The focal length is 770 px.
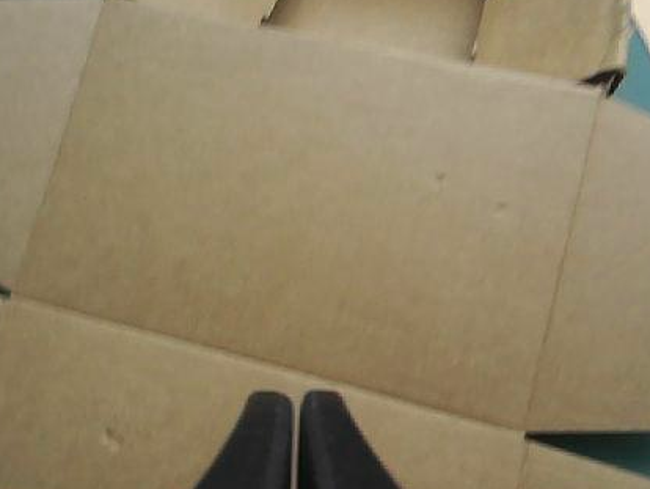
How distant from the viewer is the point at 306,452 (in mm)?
101

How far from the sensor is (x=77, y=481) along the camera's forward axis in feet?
1.20

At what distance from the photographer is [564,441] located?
406mm

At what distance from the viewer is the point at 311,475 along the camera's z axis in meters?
0.10

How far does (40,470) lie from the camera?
37.0 centimetres

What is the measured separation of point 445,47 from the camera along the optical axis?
548 mm

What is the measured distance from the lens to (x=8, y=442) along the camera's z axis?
37.4cm

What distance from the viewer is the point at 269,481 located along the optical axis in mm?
90

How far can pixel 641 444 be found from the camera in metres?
0.40
